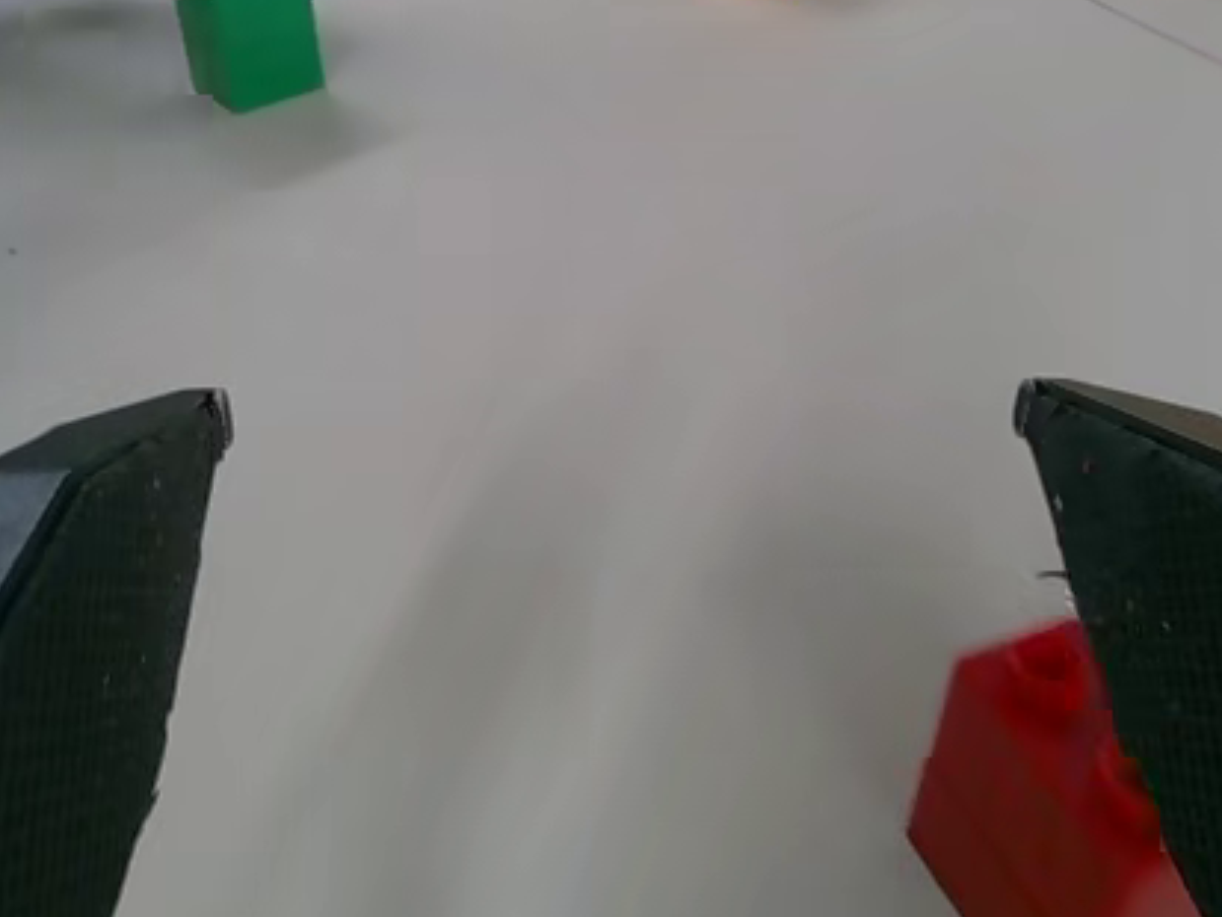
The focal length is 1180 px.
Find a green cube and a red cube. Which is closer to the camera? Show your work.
Green cube: at (247, 4), depth ≈ 34.1 cm
Red cube: at (1037, 880), depth ≈ 13.9 cm
Depths: 13.9 < 34.1
Closer: red cube
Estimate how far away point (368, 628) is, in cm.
19.7
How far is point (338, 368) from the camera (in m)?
0.255
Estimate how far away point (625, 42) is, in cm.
40.3
